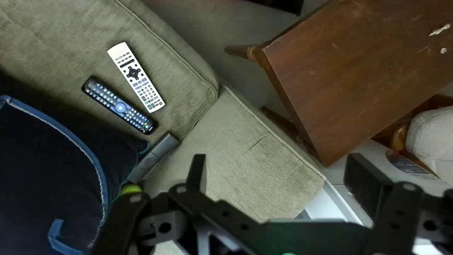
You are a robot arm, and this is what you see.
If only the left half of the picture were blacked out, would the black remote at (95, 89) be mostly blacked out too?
Yes

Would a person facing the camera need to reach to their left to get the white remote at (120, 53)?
No

